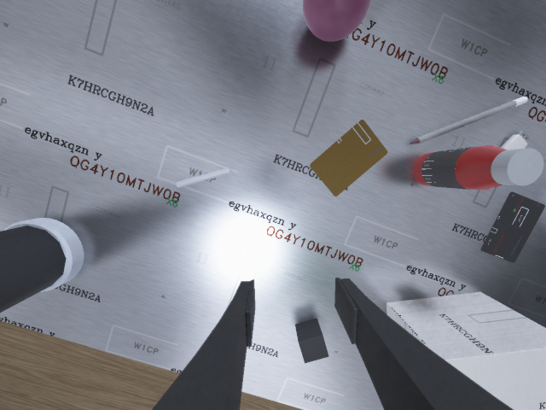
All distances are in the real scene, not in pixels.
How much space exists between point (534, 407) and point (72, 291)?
0.542 metres

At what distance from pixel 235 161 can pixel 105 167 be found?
160 millimetres

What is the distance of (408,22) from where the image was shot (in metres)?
0.253

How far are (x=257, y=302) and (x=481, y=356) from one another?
0.240m

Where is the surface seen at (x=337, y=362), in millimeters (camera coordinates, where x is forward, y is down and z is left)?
(315, 228, -93)

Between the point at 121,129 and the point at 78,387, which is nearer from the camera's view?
the point at 121,129

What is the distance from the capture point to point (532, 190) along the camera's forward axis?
0.287 meters

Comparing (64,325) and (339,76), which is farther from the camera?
(64,325)

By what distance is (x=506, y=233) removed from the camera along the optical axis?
293 millimetres

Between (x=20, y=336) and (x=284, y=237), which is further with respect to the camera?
(x=20, y=336)

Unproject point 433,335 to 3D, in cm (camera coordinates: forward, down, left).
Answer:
(23.9, 14.3, -17.7)

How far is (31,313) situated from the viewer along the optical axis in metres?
0.292

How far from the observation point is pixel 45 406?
123.1 cm

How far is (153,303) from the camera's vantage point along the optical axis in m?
0.295

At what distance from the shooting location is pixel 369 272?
29.7 cm

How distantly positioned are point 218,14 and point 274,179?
0.196m

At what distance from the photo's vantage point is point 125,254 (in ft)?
0.931
